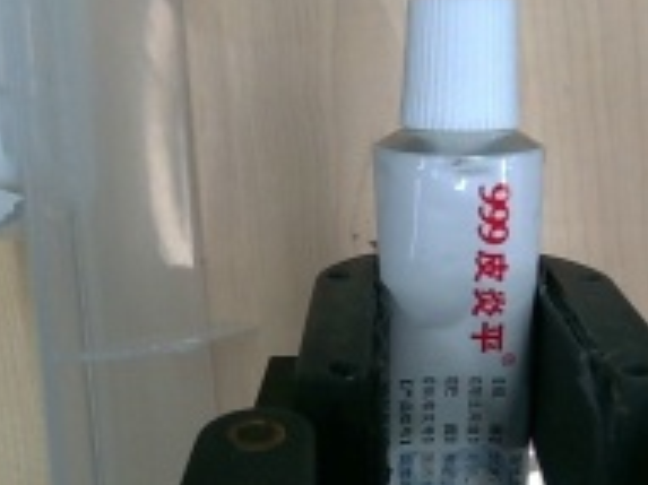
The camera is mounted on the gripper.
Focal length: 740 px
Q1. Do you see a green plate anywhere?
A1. Nope

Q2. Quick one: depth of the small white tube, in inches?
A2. About 3.5 inches

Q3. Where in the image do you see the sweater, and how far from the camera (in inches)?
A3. No sweater in view

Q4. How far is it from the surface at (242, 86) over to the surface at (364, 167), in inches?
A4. About 1.8 inches

